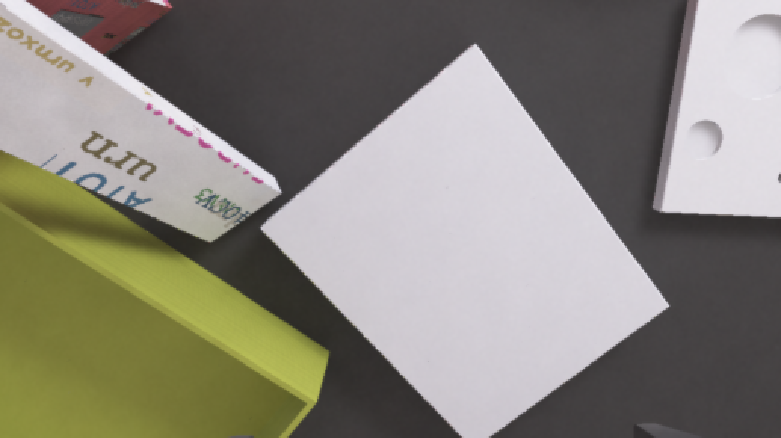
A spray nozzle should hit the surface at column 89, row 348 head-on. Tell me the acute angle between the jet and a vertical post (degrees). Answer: roughly 0°
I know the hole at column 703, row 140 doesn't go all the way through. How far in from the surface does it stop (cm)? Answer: roughly 0.4 cm
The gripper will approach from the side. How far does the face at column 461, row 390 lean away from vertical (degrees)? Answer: roughly 90°
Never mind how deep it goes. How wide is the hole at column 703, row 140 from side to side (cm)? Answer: roughly 2.1 cm
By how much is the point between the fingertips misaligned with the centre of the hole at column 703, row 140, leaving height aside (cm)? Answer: roughly 16.2 cm
